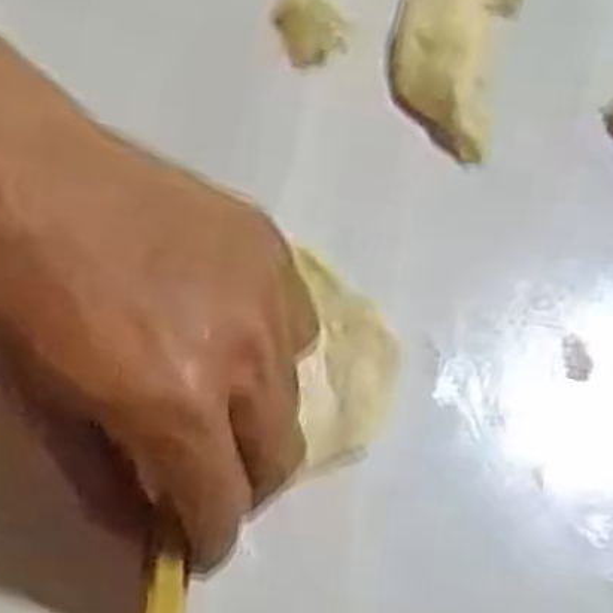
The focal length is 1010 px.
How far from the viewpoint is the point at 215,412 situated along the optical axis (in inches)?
9.74

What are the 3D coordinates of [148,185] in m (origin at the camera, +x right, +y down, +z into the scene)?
(-0.040, -0.030, 0.257)

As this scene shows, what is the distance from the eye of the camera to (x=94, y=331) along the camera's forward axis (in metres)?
0.239

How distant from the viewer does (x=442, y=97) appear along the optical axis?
0.391 metres

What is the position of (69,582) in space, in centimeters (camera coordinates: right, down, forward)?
(-9.1, 10.5, 37.3)

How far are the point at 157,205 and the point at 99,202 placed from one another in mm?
15

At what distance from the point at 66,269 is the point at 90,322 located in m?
0.015

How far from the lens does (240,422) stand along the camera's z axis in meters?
0.255

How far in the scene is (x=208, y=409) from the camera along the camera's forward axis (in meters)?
0.245

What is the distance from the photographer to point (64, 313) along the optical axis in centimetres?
24.0

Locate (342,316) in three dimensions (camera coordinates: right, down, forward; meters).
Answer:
(0.013, 0.004, 0.362)

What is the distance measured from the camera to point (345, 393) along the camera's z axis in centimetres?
35.6

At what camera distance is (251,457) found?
0.262m

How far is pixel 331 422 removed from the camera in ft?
1.153
